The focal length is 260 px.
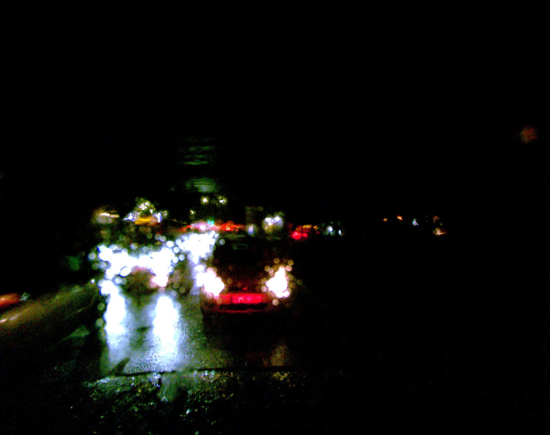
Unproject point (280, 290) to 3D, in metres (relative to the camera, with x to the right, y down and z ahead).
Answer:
(0.09, 1.34, 4.84)

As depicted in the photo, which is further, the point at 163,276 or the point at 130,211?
the point at 130,211

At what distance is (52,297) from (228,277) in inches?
103

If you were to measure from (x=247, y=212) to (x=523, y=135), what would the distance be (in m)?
39.2

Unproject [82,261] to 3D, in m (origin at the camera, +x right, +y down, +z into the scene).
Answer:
(-3.24, 0.72, 4.03)

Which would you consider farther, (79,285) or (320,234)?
(320,234)

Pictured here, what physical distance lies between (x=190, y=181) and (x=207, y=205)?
6257cm

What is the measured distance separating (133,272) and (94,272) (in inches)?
143

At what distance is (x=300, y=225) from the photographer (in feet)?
241

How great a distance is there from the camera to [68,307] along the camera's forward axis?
320 centimetres

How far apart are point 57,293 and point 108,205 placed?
2295 centimetres

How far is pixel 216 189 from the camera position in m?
21.1

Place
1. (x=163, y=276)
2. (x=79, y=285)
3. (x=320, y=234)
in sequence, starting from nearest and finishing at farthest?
(x=79, y=285) → (x=163, y=276) → (x=320, y=234)

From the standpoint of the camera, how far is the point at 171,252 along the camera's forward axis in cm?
902

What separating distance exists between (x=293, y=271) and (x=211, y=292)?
18.8ft

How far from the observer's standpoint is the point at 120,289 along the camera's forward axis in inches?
287

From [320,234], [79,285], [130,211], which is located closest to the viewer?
[79,285]

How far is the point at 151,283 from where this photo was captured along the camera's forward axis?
7.66m

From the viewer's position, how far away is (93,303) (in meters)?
3.76

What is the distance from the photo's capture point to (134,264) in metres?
7.55

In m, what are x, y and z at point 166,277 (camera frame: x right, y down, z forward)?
(-3.50, 1.92, 8.02)

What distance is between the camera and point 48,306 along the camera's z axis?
2827mm
